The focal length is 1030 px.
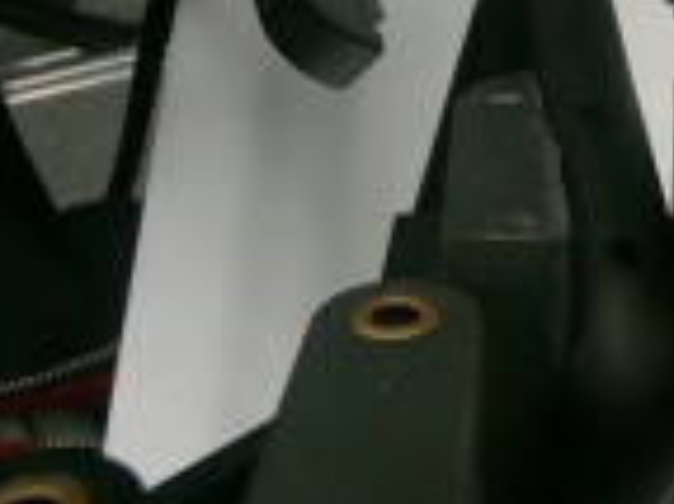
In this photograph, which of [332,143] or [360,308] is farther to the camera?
[332,143]

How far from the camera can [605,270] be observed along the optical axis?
8.7 cm

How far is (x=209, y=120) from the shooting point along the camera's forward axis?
1.161 ft

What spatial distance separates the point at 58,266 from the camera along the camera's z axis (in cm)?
37.8

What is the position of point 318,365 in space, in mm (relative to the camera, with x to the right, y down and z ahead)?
(-1, 7, 70)

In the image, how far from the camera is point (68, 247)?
0.399m

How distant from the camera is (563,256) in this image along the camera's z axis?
0.078m

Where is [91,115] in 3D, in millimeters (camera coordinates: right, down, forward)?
(-276, -161, 1259)

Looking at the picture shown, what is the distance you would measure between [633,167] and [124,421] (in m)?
0.223

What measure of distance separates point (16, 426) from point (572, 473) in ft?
0.871

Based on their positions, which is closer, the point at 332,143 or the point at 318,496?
the point at 318,496

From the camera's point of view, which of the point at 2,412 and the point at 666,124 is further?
the point at 2,412

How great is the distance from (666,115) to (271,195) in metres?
0.123

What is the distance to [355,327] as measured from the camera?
7.3 centimetres

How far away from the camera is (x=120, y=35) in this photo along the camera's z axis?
1.269 metres

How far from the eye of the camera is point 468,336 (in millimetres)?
71

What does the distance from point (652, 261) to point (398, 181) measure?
8.79 inches

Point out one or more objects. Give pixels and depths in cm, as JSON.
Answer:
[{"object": "case", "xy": [558, 11], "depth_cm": 11.8}]
